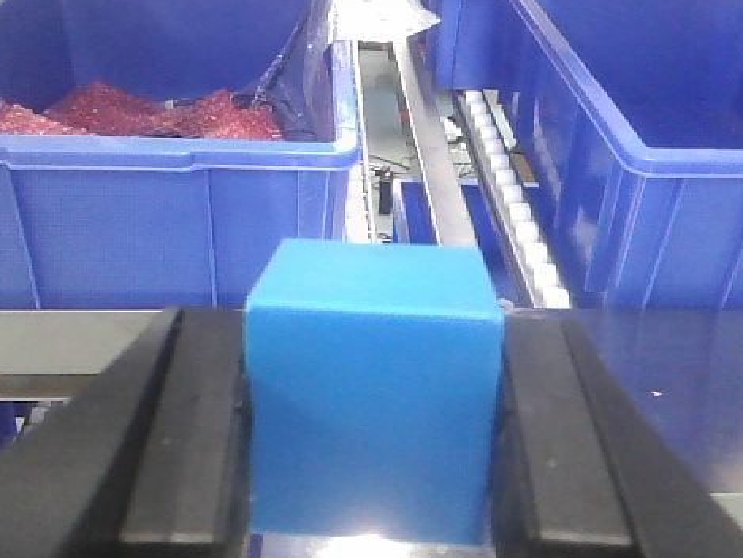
Do you know how wide the blue block seen at 371,395 is, in centimetres? Format: JSON
Answer: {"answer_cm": 3.2}
